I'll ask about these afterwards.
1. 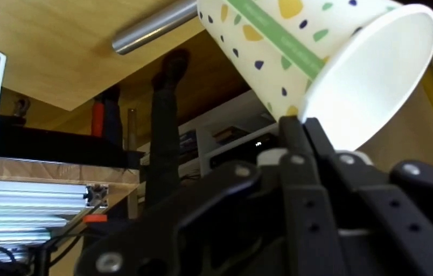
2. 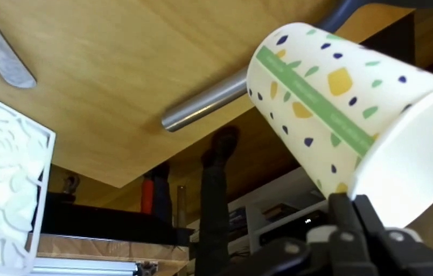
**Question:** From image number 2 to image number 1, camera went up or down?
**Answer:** down

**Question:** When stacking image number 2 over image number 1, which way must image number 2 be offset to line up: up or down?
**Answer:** up

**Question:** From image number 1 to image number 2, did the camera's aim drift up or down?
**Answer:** up

